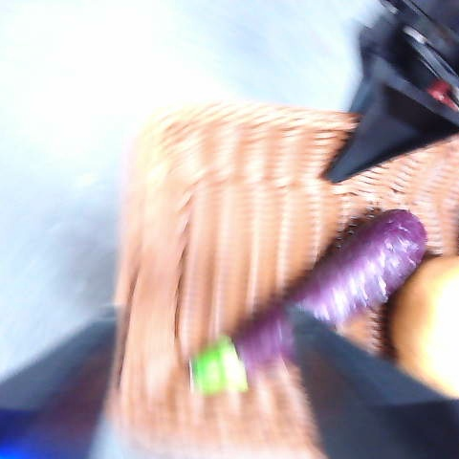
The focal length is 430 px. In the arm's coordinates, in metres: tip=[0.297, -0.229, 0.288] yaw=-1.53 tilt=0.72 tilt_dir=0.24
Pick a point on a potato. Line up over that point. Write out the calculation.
Potato: pixel (447, 326)
Where the gripper would land: (258, 362)
Error right in the image ≈ 0.123 m
Error up in the image ≈ 0.015 m
Image right, in the arm's axes = (cos(yaw), sin(yaw)) = (cos(-1.53), sin(-1.53)) = (0.041, -0.999)
Image up, in the arm's axes = (-sin(yaw), cos(yaw)) = (0.999, 0.041)
Move = error right · image right + error up · image up = 0.123 · (0.041, -0.999) + 0.015 · (0.999, 0.041) = (0.020, -0.122) m
New position = tip + move = (0.297, -0.229) + (0.020, -0.122) = (0.317, -0.351) m
Length of the move = √(0.020² + (-0.122)²) = 0.124 m
Lined up before the move (within 0.02 m)? 0.124 ≥ 0.02, so no
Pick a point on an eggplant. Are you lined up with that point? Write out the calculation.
Eggplant: pixel (351, 277)
Where the gripper would land: (258, 362)
Error right in the image ≈ 0.067 m
Error up in the image ≈ 0.042 m
Image right, in the arm's axes = (cos(yaw), sin(yaw)) = (cos(-1.53), sin(-1.53)) = (0.041, -0.999)
Image up, in the arm's axes = (-sin(yaw), cos(yaw)) = (0.999, 0.041)
Move = error right · image right + error up · image up = 0.067 · (0.041, -0.999) + 0.042 · (0.999, 0.041) = (0.045, -0.065) m
New position = tip + move = (0.297, -0.229) + (0.045, -0.065) = (0.342, -0.294) m
Length of the move = √(0.045² + (-0.065)²) = 0.079 m
Lined up (within 0.02 m)? 0.079 ≥ 0.02, so no
